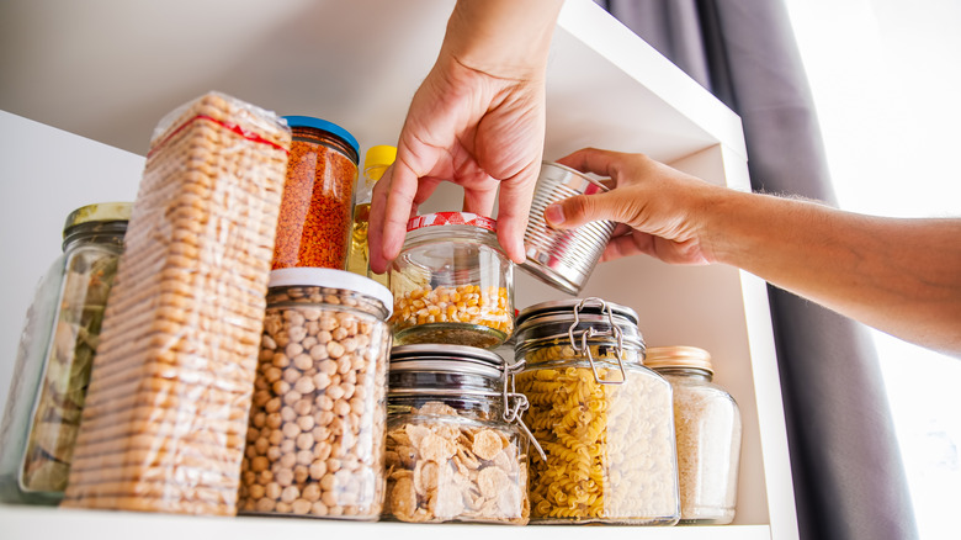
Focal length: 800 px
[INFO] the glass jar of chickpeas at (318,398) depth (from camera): 453 millimetres
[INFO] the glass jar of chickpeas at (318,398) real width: 75 millimetres
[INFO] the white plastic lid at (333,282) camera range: 480 millimetres
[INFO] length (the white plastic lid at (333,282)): 74 millimetres
